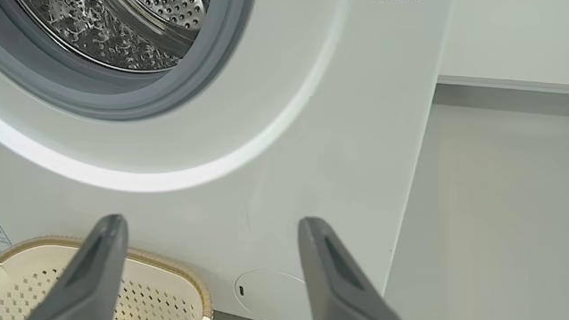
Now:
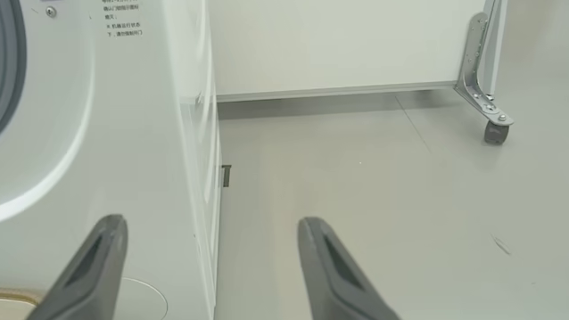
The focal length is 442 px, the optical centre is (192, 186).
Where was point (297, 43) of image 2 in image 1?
[511, 23]
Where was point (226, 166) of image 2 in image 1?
hidden
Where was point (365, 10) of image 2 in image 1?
out of view
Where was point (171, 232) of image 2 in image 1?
[364, 239]
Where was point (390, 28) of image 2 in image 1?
out of view
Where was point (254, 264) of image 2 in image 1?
[421, 280]
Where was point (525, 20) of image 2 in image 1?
out of view
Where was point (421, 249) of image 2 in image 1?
out of view
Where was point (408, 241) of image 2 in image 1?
out of view
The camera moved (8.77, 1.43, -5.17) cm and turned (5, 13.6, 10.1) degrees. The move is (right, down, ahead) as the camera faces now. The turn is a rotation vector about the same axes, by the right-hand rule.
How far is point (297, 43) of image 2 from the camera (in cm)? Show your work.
In image 1: (511, 23)
Lens distortion: too large to triangulate
Depth by eye ~ 93.6 cm
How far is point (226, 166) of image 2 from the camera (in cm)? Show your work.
In image 1: hidden, so can't triangulate
Depth by eye ~ 91.9 cm
